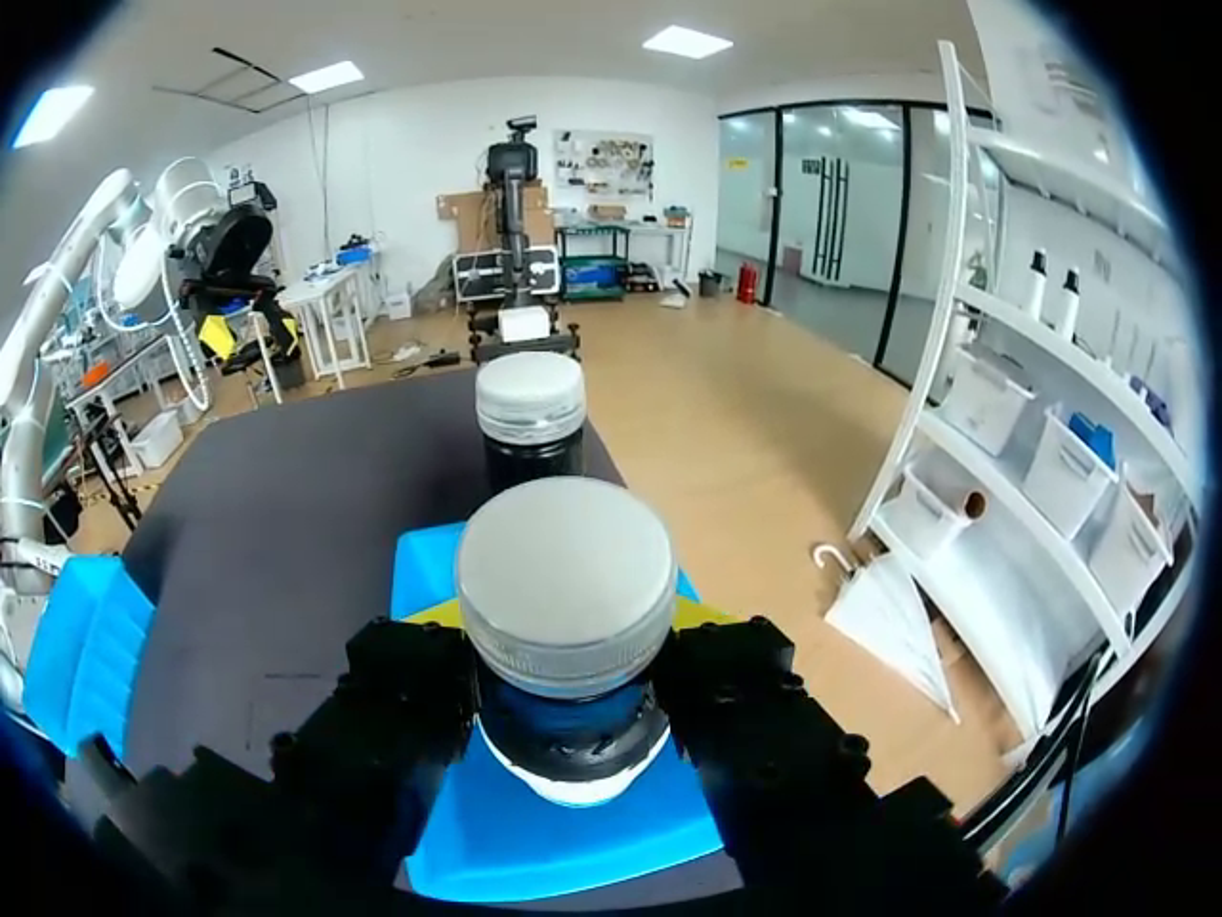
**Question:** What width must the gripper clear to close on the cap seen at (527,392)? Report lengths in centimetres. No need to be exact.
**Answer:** 4

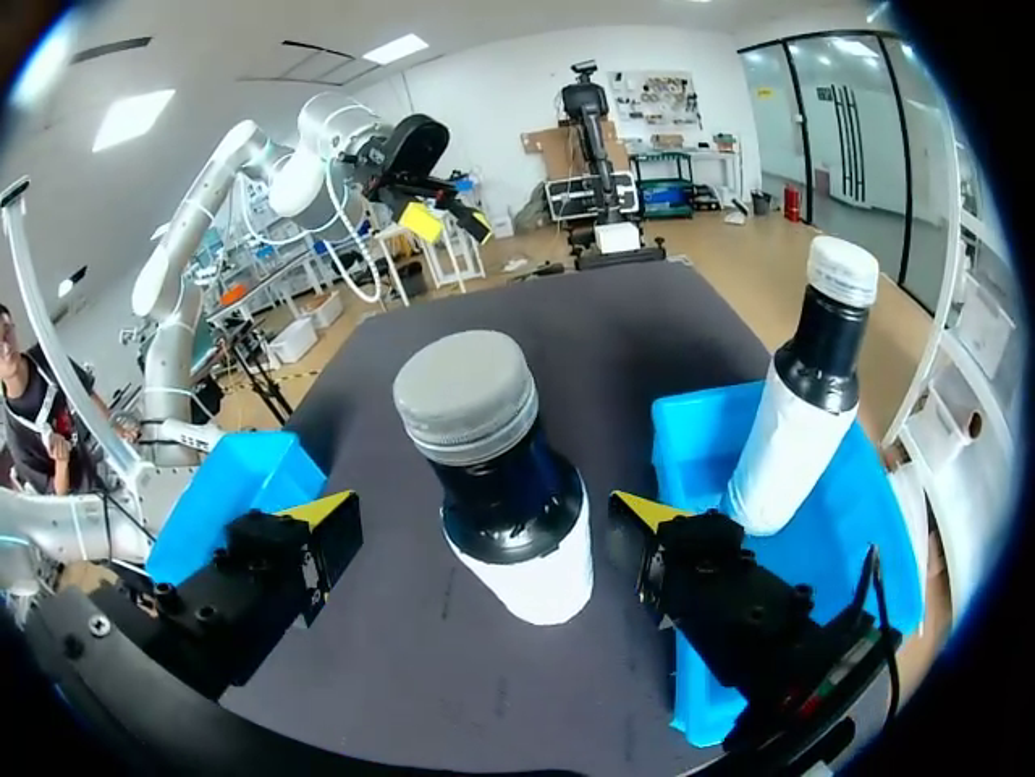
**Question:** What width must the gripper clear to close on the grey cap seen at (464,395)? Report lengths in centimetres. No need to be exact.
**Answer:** 4

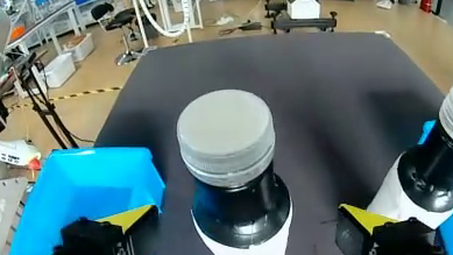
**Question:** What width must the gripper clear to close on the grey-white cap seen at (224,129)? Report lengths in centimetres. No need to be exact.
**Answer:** 4

